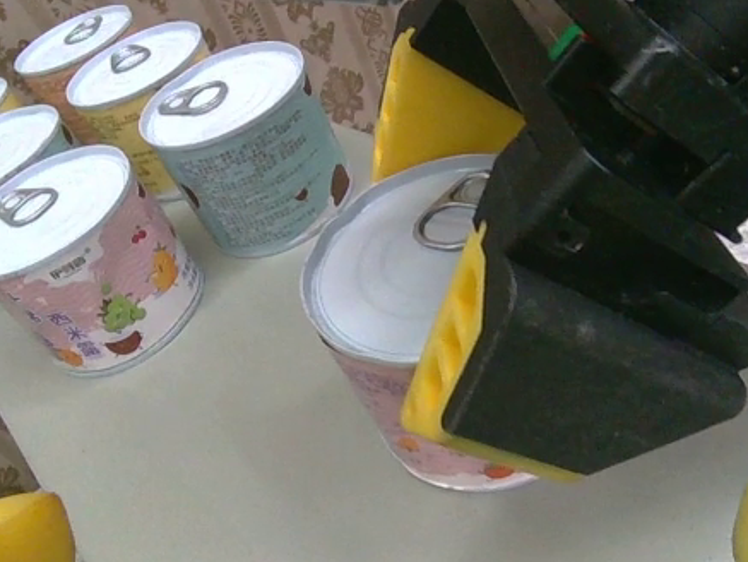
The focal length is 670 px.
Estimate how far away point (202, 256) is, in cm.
31.0
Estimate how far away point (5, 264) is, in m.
0.237
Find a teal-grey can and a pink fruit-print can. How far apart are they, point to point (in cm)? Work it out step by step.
Teal-grey can: at (247, 146), depth: about 25.8 cm
Pink fruit-print can: at (76, 266), depth: about 23.7 cm
Offset across the image: about 7.4 cm
Depth offset = 25.8 - 23.7 = 2.1 cm
Straight-line distance = sqrt(offset across the image^2 + depth offset^2) = sqrt(7.4^2 + 2.1^2) = 7.7 cm
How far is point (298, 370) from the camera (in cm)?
24.3
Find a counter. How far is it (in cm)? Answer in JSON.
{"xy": [230, 523], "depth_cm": 20.7}
